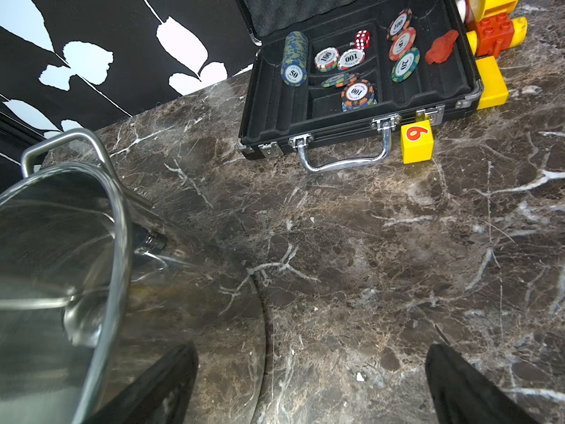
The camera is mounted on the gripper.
fingertips to the yellow numbered block seen at (416,133), forward component along the approach axis only? No need to be exact.
approximately 19 cm
From the end effector's own viewpoint, up or down to point at the black case seen at (286,112)?
up
How far ahead of the fingertips, along the gripper's axis, is the black case seen at (286,112)? No need to be exact.
approximately 30 cm
